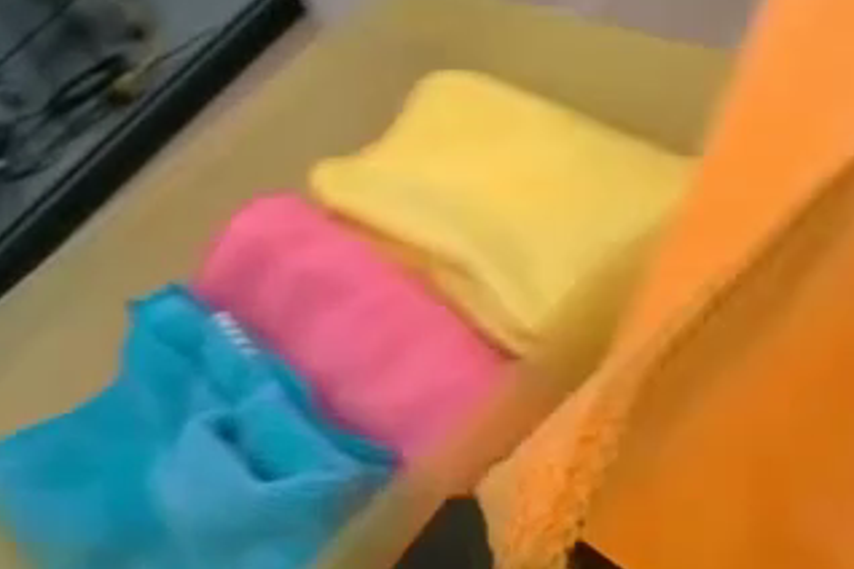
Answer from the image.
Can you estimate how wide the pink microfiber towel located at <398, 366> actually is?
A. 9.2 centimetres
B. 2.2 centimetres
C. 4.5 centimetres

C

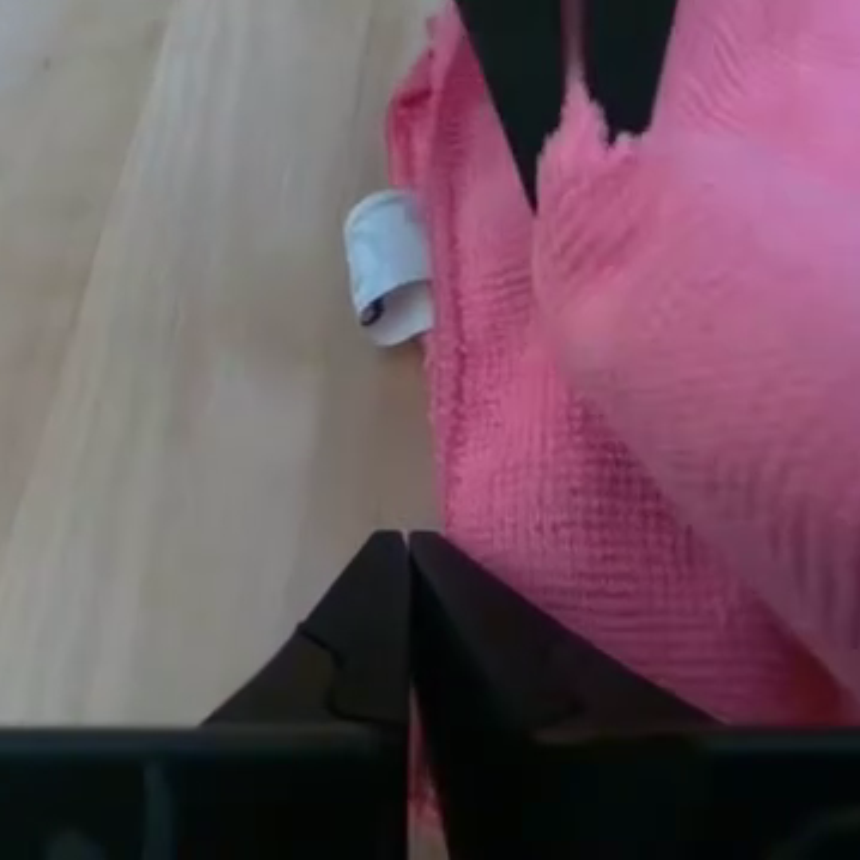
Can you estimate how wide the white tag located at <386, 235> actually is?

1.4 centimetres

